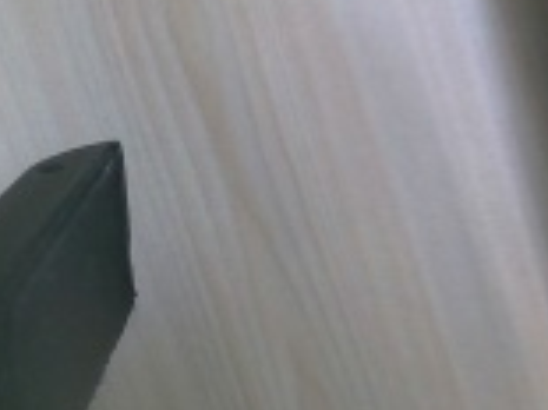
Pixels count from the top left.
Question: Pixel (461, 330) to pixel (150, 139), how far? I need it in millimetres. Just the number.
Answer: 98

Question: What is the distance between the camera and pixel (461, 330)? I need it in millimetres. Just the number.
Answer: 209

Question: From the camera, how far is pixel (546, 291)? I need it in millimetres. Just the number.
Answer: 204

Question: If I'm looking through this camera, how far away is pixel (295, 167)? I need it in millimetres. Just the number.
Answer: 200

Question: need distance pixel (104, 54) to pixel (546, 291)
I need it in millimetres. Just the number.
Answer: 132

